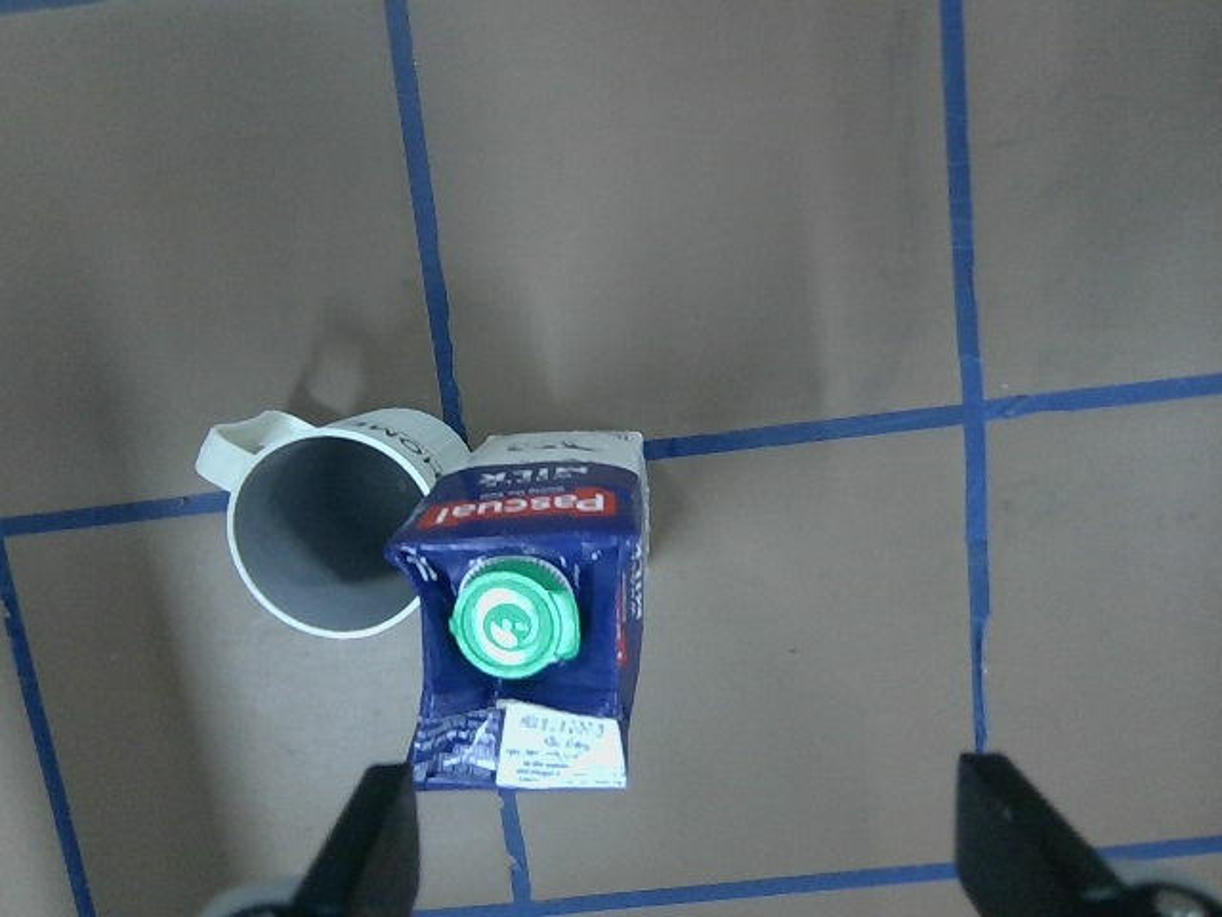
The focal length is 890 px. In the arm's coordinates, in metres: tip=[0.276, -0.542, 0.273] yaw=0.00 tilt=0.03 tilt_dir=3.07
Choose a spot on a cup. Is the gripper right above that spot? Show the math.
Cup: at (319, 495)
Going straight down, the gripper lands at: (658, 516)
Error right in the image ≈ -0.157 m
Error up in the image ≈ 0.016 m
Image right, in the arm's axes = (cos(yaw), sin(yaw)) = (cos(0.00), sin(0.00)) = (1.000, 0.000)
Image up, in the arm's axes = (-sin(yaw), cos(yaw)) = (0.000, 1.000)
Move = error right × image right + error up × image up = -0.157 × (1.000, 0.000) + 0.016 × (0.000, 1.000) = (-0.157, 0.016) m
New position = tip + move = (0.276, -0.542) + (-0.157, 0.016) = (0.119, -0.526) m
Distance to move = √((-0.157)² + 0.016²) = 0.158 m
Lined up (within 0.02 m)? 0.158 ≥ 0.02, so no
